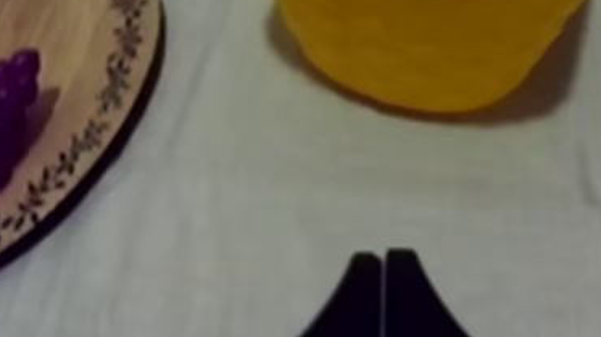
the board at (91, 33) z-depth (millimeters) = 380
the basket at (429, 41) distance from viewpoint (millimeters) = 275
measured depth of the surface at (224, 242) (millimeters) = 297
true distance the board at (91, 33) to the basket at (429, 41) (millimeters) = 222
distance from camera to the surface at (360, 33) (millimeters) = 288
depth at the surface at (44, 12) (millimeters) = 406
